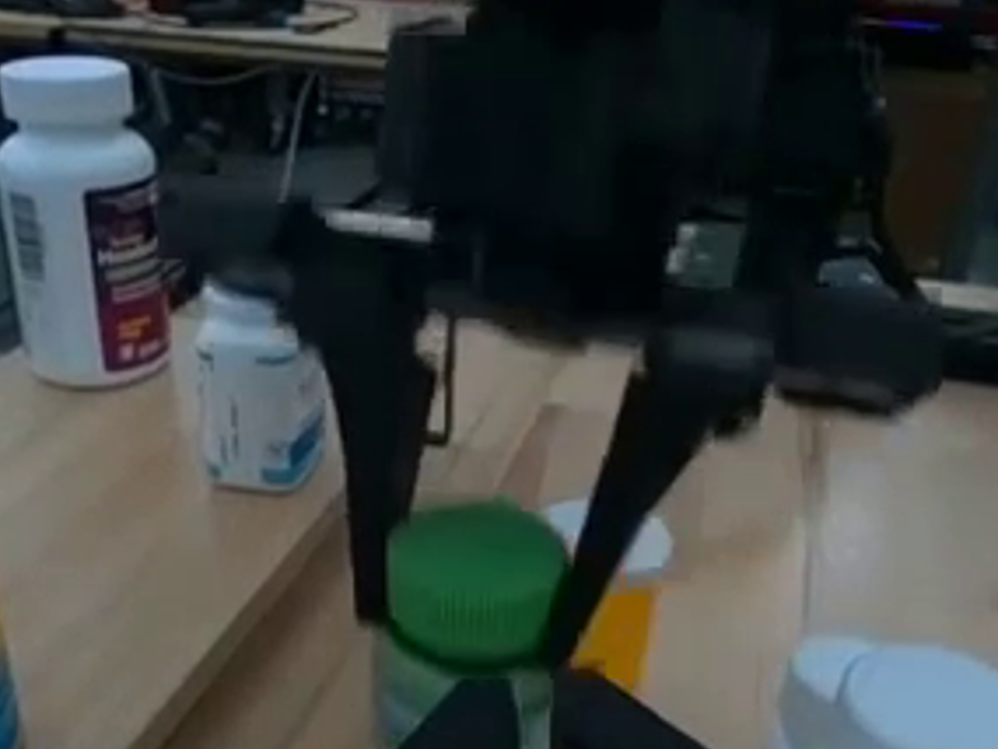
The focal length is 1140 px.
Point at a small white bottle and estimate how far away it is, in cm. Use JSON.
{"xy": [75, 162], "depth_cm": 44.7}
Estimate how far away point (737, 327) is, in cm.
24.0
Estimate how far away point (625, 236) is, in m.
0.23
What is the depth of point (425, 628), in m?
0.26
